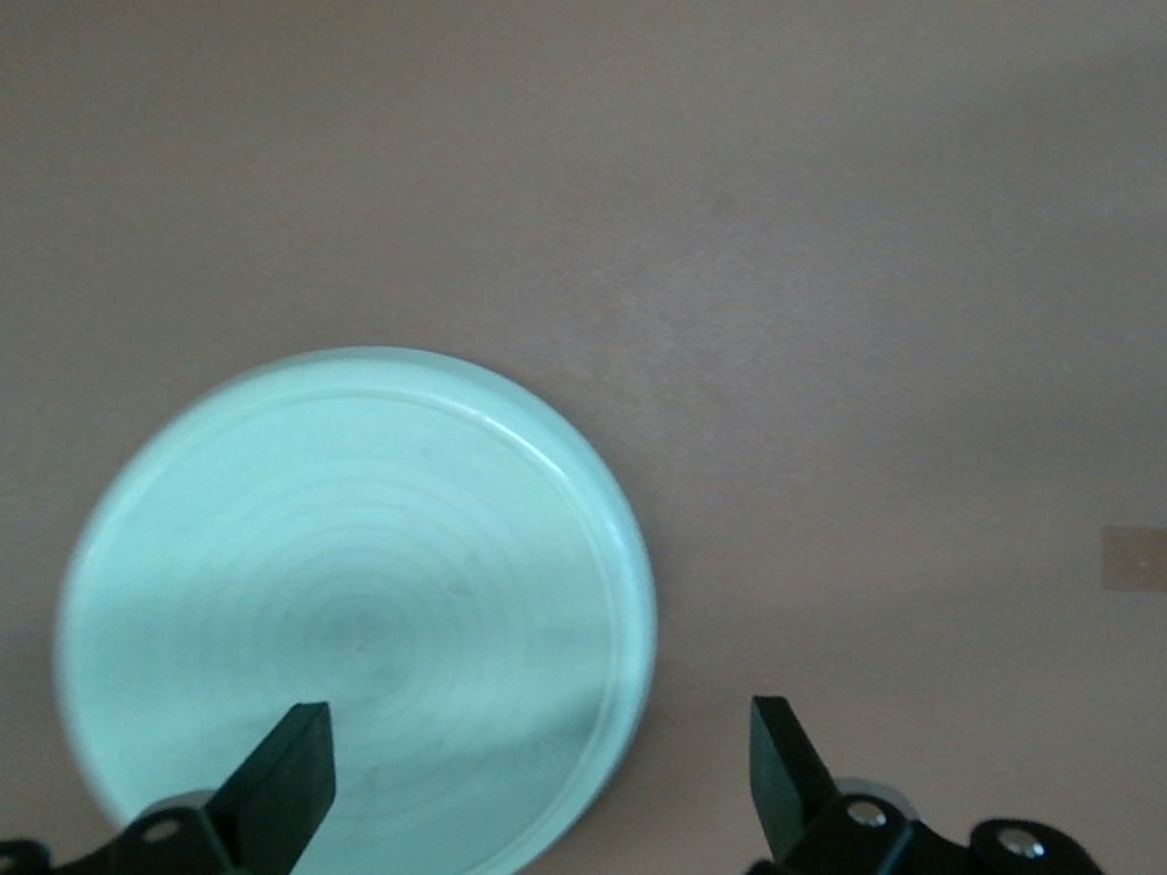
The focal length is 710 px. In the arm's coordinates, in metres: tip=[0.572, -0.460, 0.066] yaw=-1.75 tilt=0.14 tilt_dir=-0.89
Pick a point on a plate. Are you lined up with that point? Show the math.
Plate: pixel (374, 533)
Where the gripper would land: (541, 660)
Gap right in the image ≈ -0.049 m
Gap up in the image ≈ 0.038 m
Image right, in the arm's axes = (cos(yaw), sin(yaw)) = (cos(-1.75), sin(-1.75)) = (-0.178, -0.984)
Image up, in the arm's axes = (-sin(yaw), cos(yaw)) = (0.984, -0.178)
Move = gap right × image right + gap up × image up = -0.049 × (-0.178, -0.984) + 0.038 × (0.984, -0.178) = (0.046, 0.041) m
Target = tip + move = (0.572, -0.460) + (0.046, 0.041) = (0.618, -0.419) m
Distance to move = √(0.046² + 0.041²) = 0.062 m
Lined up (within 0.02 m)? 0.062 ≥ 0.02, so no
